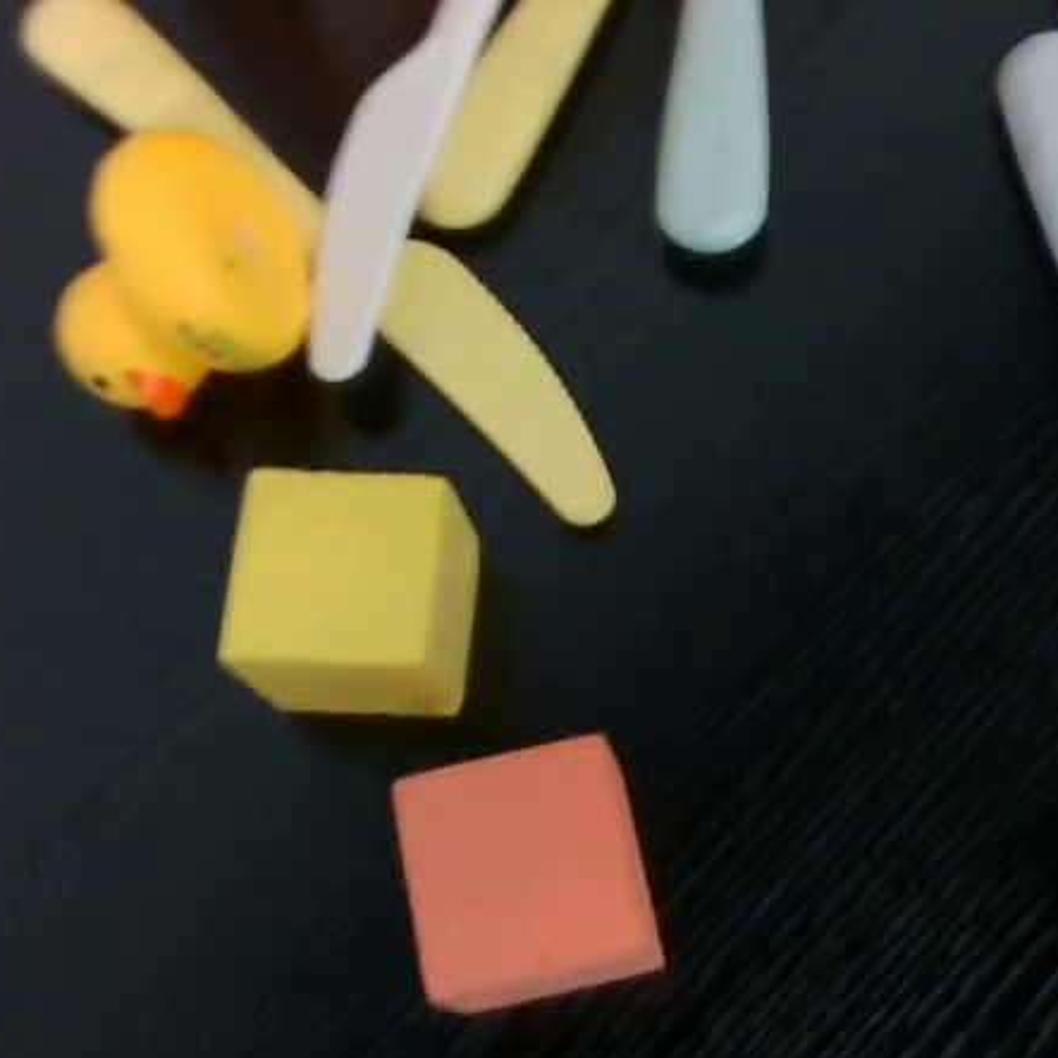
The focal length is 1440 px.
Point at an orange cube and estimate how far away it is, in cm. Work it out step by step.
Location: (519, 846)
Endpoints: (411, 901), (639, 849)
Size in pixels = √((639 - 411)² + (901 - 849)²) = 234 px
True size ≈ 3.6 cm
Depth = focal length × true size / size in pixels = 1440 × 3.6 / 234 = 22.2 cm
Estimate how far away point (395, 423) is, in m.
0.292
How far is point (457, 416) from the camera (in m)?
0.291
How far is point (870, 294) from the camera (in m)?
0.295
